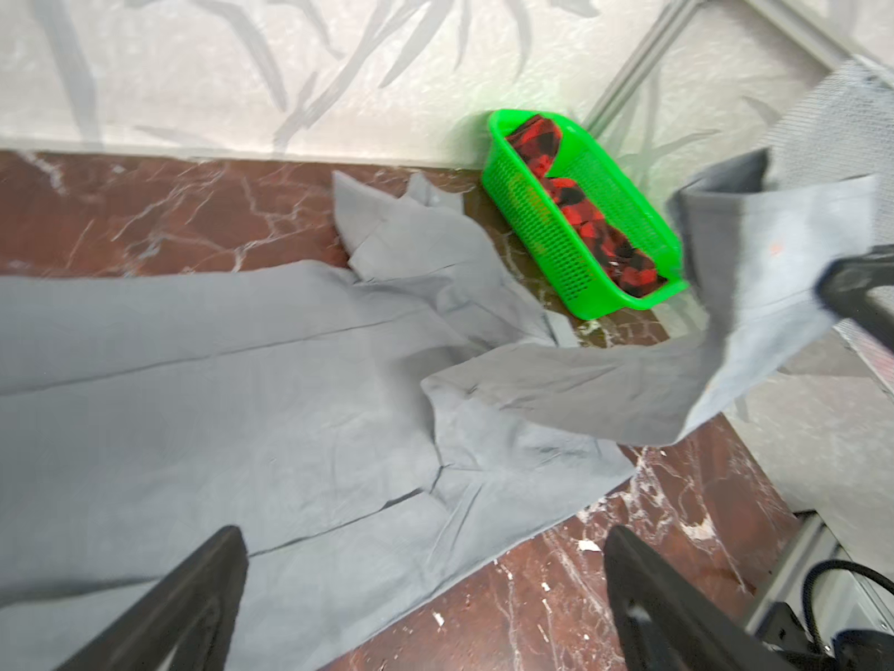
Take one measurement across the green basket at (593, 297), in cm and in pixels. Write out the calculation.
Actual size ~ 37.8 cm
Edges: (507, 109), (647, 308)
Size in the image = sqrt((647 - 507)**2 + (308 - 109)**2) = 243 px
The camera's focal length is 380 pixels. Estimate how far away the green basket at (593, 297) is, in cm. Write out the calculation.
Depth = focal length * actual size / size in the image = 380 * 37.8 / 243 = 59.1 cm
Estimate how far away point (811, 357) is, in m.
0.57
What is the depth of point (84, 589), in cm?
24.5
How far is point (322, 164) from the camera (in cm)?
53.1
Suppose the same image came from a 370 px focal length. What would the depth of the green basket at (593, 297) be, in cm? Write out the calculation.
Depth = focal length * actual size / size in the image = 370 * 37.8 / 243 = 57.6 cm
